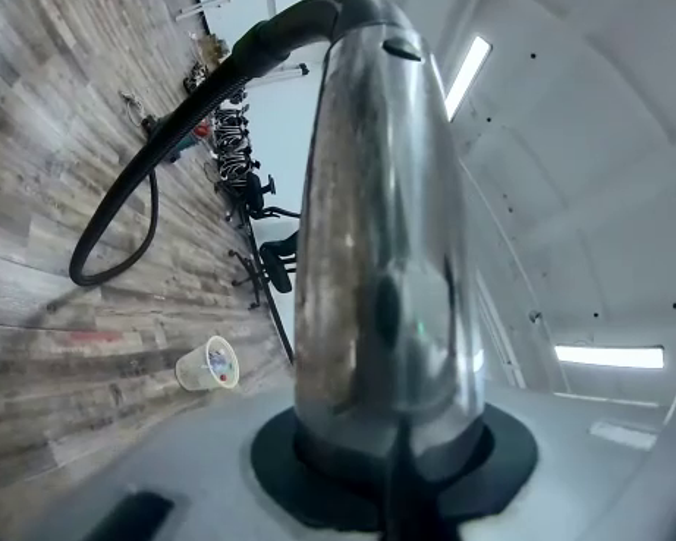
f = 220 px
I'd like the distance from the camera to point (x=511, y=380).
90.7 in.
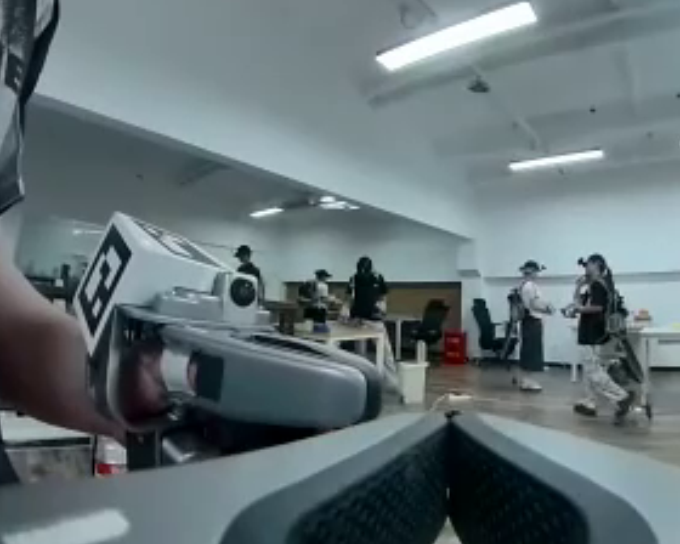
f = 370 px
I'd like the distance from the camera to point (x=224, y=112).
116.1 in.
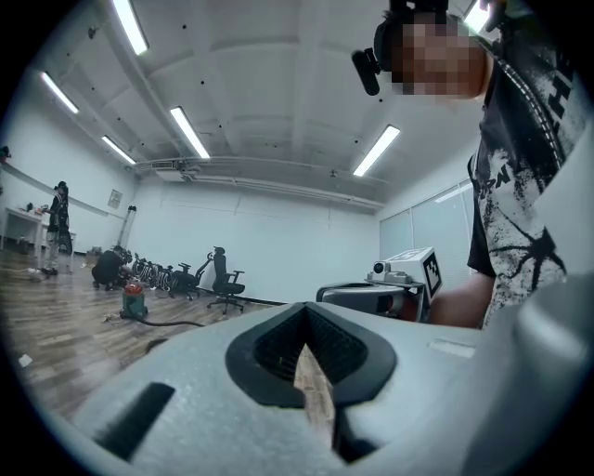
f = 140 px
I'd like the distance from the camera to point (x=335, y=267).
127.0 in.
